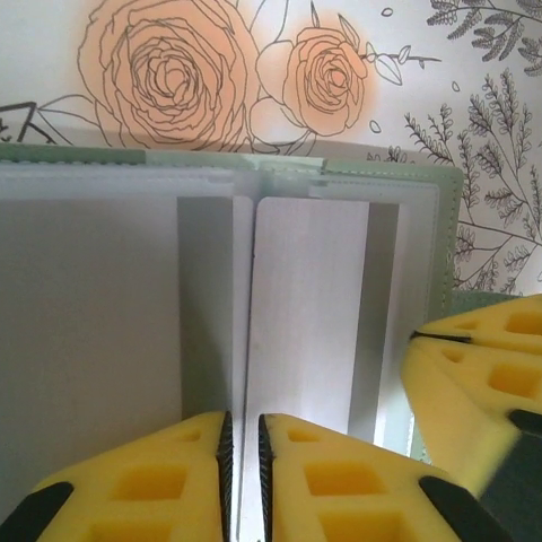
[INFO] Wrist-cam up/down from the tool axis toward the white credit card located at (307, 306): Up.
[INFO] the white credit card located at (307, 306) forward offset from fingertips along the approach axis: 1 inch.
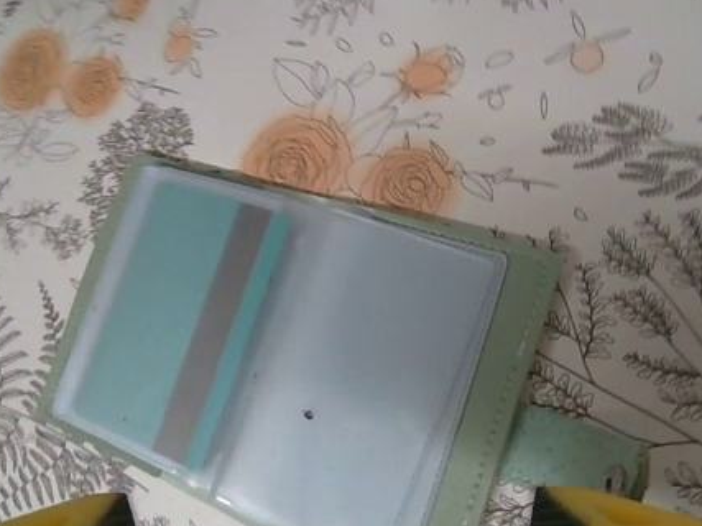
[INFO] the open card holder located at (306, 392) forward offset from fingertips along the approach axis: 4 inches.
